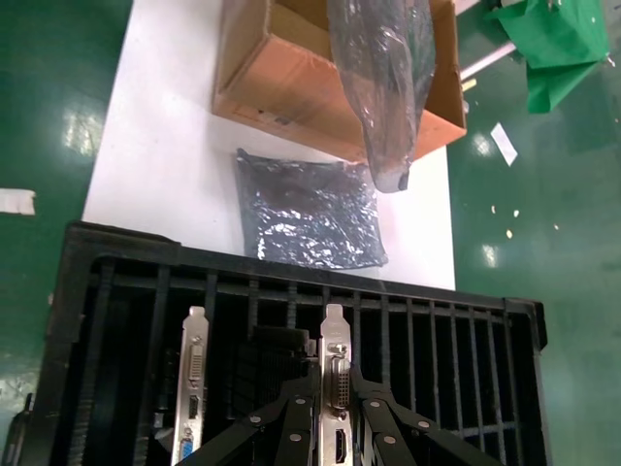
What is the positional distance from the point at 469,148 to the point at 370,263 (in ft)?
6.178

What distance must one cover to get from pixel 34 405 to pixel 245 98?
0.371 m

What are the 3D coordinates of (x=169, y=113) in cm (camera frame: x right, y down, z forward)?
(-17.7, -15.1, 46.6)

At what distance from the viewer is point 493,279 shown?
6.684 ft

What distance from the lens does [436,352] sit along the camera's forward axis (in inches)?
17.61

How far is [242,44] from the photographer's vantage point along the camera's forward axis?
42.3 cm

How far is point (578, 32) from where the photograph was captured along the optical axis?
1.503 m

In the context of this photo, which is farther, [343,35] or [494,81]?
[494,81]

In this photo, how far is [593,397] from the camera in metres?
2.402

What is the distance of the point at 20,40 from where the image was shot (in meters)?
0.960

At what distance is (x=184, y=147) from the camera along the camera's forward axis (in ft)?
1.534

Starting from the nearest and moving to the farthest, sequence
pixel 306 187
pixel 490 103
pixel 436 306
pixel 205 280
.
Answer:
pixel 205 280
pixel 436 306
pixel 306 187
pixel 490 103

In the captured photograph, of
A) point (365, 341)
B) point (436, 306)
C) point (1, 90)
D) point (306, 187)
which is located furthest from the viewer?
point (1, 90)

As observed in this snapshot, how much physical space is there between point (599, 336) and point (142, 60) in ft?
10.600

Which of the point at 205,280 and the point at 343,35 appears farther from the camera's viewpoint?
the point at 205,280

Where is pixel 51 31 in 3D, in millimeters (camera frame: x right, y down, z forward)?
(-695, -544, 1003)

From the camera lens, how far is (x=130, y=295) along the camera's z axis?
33.0 centimetres

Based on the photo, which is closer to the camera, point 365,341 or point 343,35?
point 343,35

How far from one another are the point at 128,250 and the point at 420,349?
344mm

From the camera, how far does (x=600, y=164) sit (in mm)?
3381

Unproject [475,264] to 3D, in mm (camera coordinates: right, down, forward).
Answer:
(852, 152, 1978)

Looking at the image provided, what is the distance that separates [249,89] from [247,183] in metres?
0.112

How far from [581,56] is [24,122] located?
204.4 cm
